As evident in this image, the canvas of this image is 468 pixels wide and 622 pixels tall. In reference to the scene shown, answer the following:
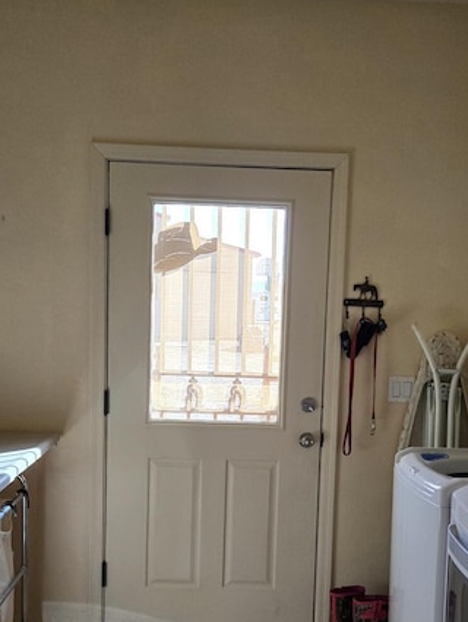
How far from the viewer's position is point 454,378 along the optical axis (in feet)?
10.5

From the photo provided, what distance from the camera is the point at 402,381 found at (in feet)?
11.1

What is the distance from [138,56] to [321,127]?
0.77 metres

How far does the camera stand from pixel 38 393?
338cm

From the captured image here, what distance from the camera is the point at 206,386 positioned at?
3396mm

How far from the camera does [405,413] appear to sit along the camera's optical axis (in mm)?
3398

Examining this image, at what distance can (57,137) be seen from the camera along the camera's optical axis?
3.38m

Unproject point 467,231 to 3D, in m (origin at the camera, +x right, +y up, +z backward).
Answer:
(0.96, 0.32, -3.41)

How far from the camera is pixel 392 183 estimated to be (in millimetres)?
3408

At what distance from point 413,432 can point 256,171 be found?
1241mm

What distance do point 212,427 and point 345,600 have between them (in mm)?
902

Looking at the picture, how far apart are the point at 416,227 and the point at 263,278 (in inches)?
26.0

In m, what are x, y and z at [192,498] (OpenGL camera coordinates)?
(-0.18, -0.79, -3.39)

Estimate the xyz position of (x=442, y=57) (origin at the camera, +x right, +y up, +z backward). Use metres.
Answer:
(0.84, 1.01, -3.41)

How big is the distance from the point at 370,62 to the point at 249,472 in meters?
1.73

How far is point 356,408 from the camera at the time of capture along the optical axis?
11.1 ft

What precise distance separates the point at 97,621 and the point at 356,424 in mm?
1379

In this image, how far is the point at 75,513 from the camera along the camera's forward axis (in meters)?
3.38
